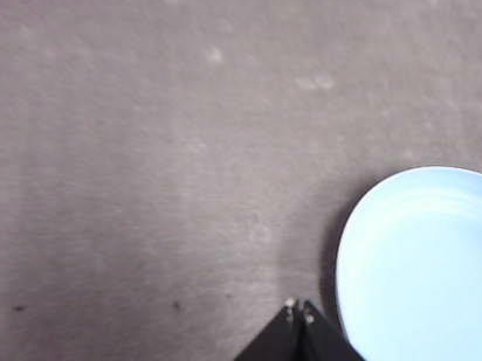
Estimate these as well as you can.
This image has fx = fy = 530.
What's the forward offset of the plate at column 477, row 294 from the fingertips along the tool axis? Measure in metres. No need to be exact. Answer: 0.19 m
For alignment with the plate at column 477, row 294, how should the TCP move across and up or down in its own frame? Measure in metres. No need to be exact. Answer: 0.12 m to the right, 0.10 m down
